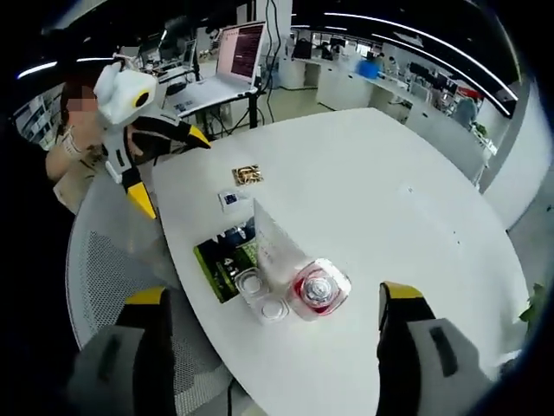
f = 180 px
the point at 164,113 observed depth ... 0.210 metres.
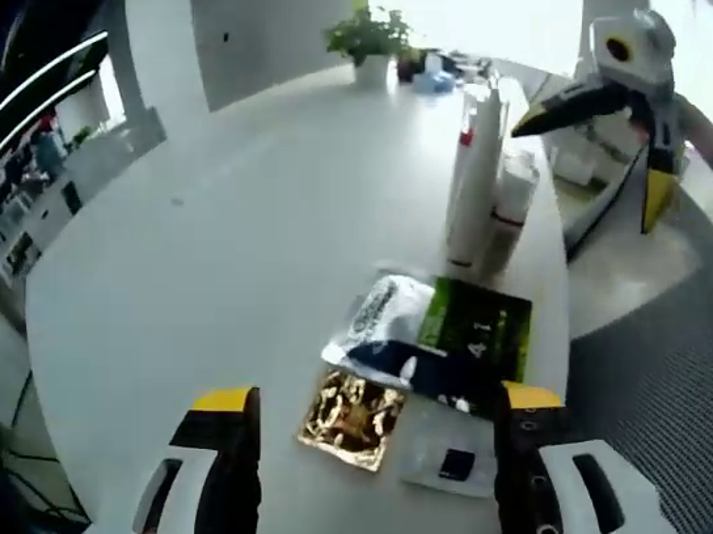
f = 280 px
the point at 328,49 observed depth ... 0.802 metres.
